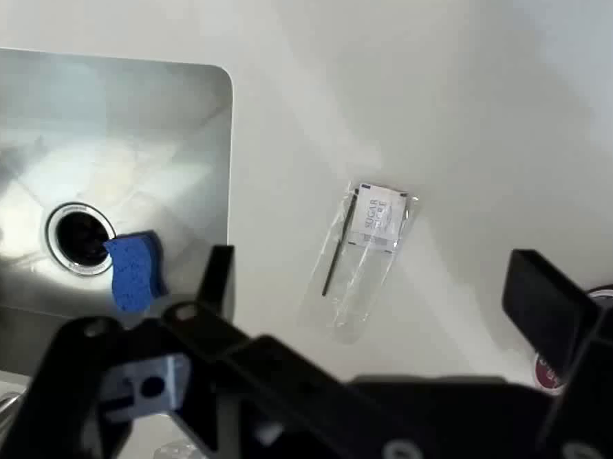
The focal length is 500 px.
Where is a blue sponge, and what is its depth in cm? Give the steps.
Location: (133, 273)
Endpoints: (112, 277), (161, 269)
Apparent span = sqrt((161 - 112)^2 + (277 - 269)^2) = 50 px
Physical span: about 7.4 cm
Distance from the camera = focal length * physical span / apparent span = 500 * 7.4 / 50 = 74.0 cm
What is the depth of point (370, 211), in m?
0.48
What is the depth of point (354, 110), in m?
0.46
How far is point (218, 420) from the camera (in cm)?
9.9
